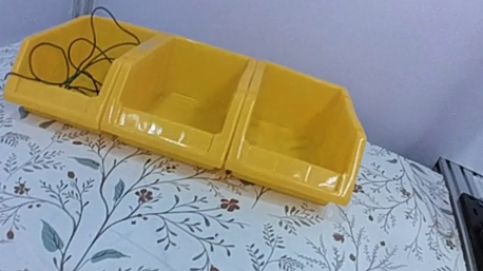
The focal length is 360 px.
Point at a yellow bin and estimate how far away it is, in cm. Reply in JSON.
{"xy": [298, 141], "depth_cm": 44.6}
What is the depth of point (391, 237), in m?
0.331
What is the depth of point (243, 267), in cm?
25.7
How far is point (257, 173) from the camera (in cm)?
31.7
